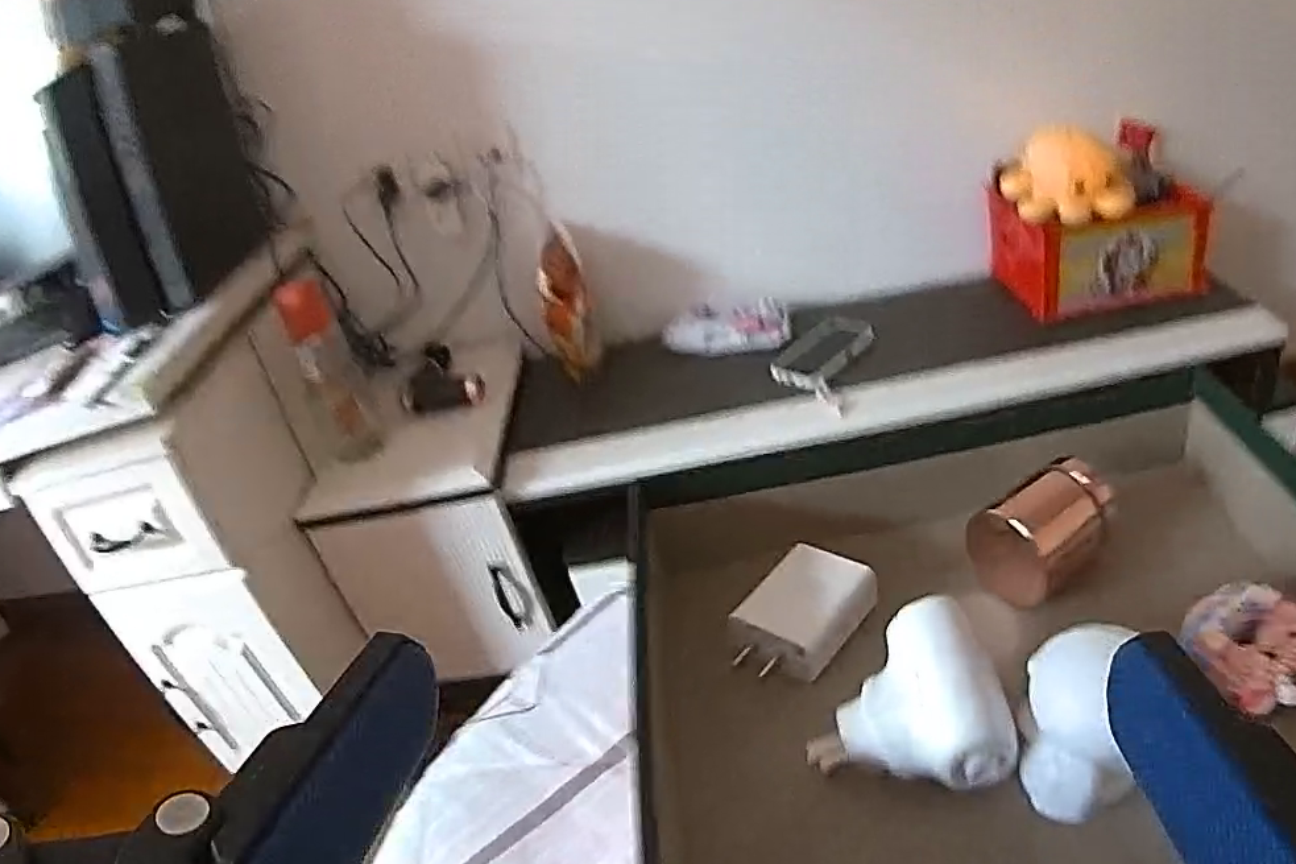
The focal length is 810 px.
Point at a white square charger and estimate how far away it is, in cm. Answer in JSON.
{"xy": [804, 610], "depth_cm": 31.1}
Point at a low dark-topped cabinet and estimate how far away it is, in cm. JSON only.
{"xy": [916, 356], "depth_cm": 113.5}
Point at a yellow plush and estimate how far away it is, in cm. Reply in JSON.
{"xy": [1075, 178], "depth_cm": 108.4}
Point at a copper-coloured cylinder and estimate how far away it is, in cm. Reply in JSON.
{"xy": [1038, 548], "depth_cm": 29.3}
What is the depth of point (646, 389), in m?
1.163
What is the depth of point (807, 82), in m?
1.158
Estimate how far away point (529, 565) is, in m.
1.044
